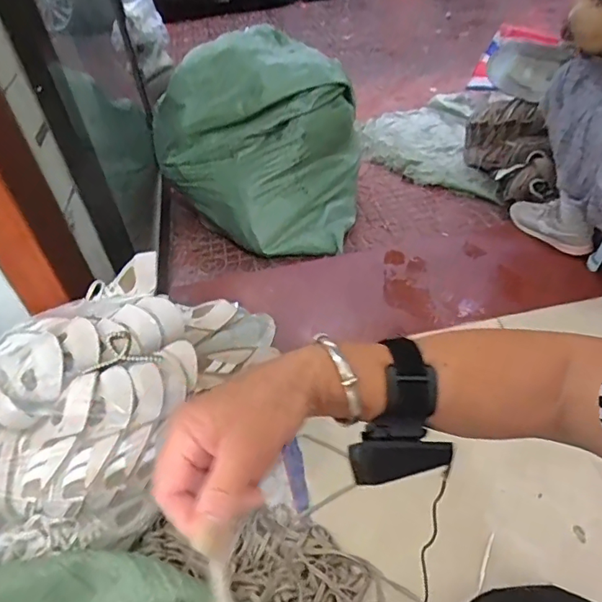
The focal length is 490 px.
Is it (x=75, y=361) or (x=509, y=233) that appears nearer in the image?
(x=75, y=361)

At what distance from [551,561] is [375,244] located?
3.063ft

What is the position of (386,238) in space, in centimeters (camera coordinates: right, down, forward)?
(26.3, -19.3, 150.3)

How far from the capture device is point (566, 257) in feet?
4.33

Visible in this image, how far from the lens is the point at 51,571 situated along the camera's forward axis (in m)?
0.61

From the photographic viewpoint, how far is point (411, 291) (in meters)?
1.25

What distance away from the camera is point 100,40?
1.66 m

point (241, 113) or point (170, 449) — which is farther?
point (241, 113)

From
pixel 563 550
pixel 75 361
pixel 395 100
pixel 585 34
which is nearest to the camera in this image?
pixel 75 361

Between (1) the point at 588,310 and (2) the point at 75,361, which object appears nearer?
(2) the point at 75,361

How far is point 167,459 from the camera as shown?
284 millimetres

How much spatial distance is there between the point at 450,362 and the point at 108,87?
1832 millimetres

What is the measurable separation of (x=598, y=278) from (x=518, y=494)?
637 millimetres

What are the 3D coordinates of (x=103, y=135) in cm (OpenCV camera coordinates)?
(-59.8, -50.2, 149.3)

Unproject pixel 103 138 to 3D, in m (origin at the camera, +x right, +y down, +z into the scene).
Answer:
(-0.599, -0.495, 1.493)

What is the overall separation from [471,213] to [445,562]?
1102mm

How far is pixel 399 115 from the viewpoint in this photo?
2268mm

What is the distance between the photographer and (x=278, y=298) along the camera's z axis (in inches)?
50.97

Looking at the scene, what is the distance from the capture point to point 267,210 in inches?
57.09

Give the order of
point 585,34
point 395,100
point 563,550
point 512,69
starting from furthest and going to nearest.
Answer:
point 395,100
point 512,69
point 585,34
point 563,550

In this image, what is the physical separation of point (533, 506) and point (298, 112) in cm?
110.9

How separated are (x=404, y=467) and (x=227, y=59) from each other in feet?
4.44

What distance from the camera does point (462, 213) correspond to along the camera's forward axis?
1.58m
